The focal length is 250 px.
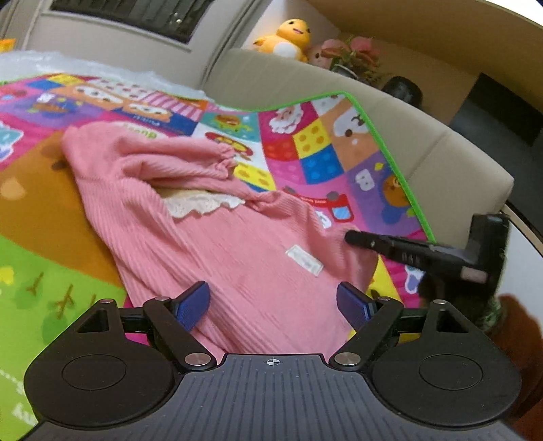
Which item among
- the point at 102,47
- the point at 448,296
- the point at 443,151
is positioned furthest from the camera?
the point at 102,47

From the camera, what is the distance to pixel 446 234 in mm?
398

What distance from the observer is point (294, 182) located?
579mm

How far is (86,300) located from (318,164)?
0.574 m

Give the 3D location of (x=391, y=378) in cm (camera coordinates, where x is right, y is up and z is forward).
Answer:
(2.9, -3.8, 5.0)

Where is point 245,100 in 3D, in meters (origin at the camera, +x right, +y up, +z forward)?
(-0.118, 0.497, 0.924)

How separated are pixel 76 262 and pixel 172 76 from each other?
2.186 m

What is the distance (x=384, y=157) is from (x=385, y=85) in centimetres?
75.9

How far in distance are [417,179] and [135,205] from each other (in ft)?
1.610

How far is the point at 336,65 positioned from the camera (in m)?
0.812

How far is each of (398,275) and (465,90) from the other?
0.957m

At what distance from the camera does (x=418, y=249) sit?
22.6 centimetres

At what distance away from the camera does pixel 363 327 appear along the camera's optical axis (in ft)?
0.254

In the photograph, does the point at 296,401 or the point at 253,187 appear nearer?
the point at 296,401

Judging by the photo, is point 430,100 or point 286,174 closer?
point 286,174

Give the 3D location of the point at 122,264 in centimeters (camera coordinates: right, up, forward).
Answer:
(-11.2, -2.9, 16.0)

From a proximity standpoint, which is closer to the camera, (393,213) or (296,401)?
(296,401)

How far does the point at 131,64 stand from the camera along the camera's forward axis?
4.936ft

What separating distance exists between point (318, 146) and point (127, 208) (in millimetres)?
542

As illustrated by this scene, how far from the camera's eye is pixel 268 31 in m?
1.174

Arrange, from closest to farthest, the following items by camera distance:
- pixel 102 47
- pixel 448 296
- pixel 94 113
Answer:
1. pixel 448 296
2. pixel 94 113
3. pixel 102 47

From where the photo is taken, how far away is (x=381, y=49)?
1095 mm

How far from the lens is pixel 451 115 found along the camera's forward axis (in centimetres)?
79.3
